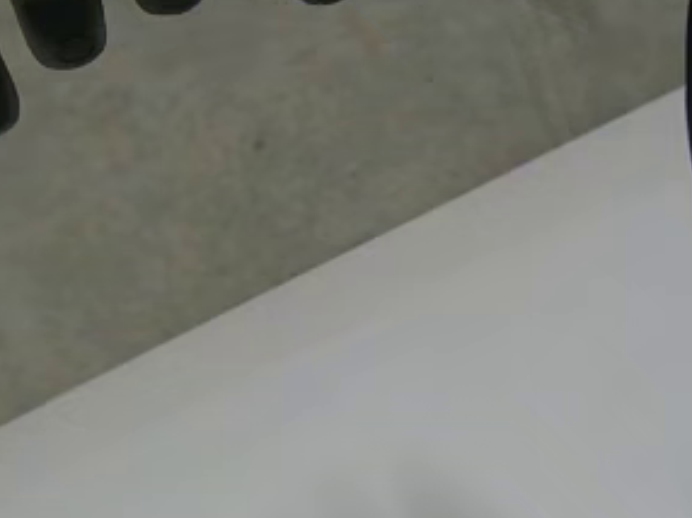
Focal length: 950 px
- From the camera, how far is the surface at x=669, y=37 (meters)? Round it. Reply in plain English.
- The surface at x=669, y=37 is at a depth of 0.72 meters.
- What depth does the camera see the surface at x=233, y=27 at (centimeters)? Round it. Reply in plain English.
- The z-distance from the camera to the surface at x=233, y=27 is 67 centimeters.
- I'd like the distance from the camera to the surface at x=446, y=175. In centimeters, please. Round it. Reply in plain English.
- Relative to the camera, the surface at x=446, y=175 sits at a depth of 72 centimeters.
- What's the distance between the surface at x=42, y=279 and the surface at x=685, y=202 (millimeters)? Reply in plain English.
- Taking depth into account, the surface at x=42, y=279 and the surface at x=685, y=202 are 445 millimeters apart.
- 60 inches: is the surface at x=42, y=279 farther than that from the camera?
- No
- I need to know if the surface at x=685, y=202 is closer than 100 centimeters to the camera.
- Yes
